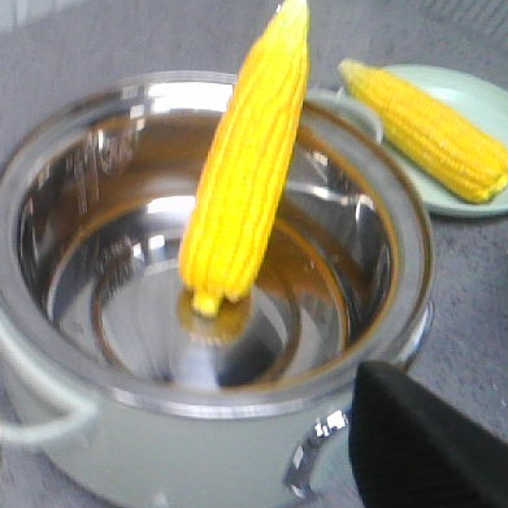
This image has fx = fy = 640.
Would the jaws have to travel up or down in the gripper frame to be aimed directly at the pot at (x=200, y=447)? down
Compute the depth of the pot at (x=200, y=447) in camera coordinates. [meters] 0.285
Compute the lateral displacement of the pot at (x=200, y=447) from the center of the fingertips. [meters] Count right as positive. 0.016
